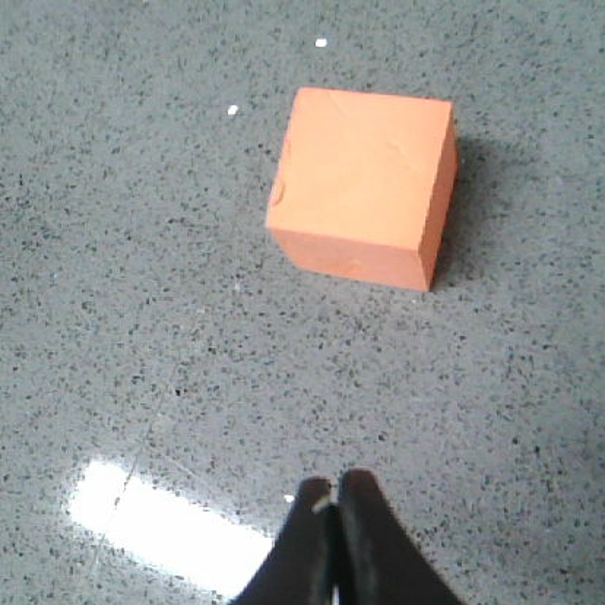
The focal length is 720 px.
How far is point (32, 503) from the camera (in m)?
0.333
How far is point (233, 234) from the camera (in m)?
0.343
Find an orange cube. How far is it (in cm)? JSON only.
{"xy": [366, 171], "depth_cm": 27.1}
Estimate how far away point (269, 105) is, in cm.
35.4
